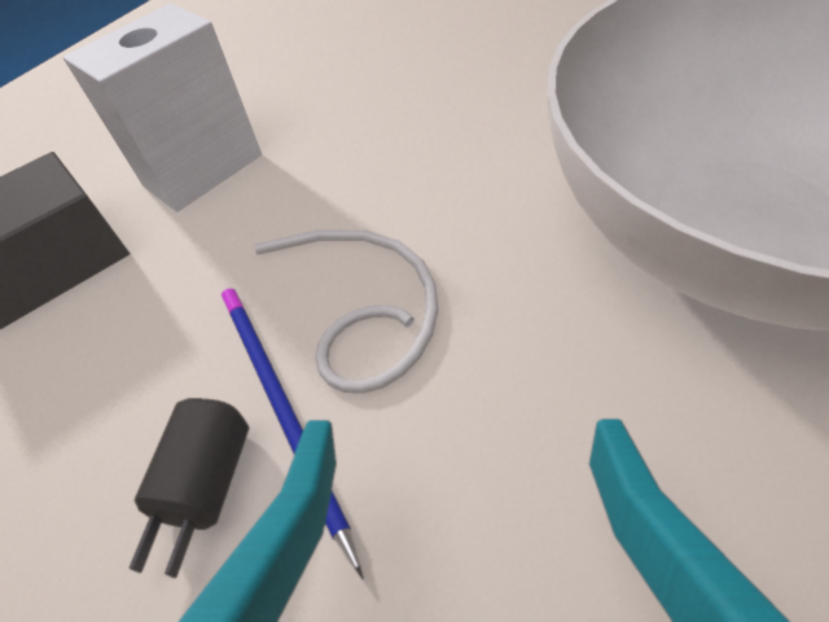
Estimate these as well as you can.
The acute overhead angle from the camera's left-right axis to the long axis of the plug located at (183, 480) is 82 deg.
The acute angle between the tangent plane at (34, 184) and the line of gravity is 90 deg.
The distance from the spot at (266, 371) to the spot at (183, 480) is 5.8 cm.
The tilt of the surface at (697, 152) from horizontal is 14 deg.
